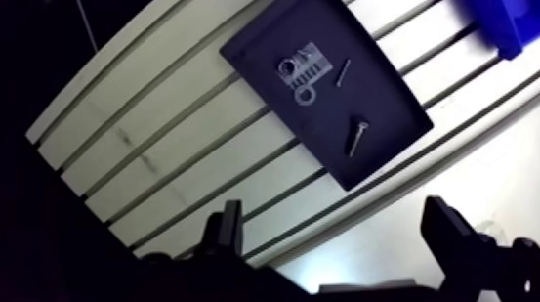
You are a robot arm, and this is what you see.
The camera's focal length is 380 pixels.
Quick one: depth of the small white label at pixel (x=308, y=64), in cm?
38.7 cm
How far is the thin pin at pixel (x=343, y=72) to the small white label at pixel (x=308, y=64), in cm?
3.8 cm
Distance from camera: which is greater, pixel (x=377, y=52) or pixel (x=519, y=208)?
Pixel (x=519, y=208)
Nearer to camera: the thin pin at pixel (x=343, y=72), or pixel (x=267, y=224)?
The thin pin at pixel (x=343, y=72)
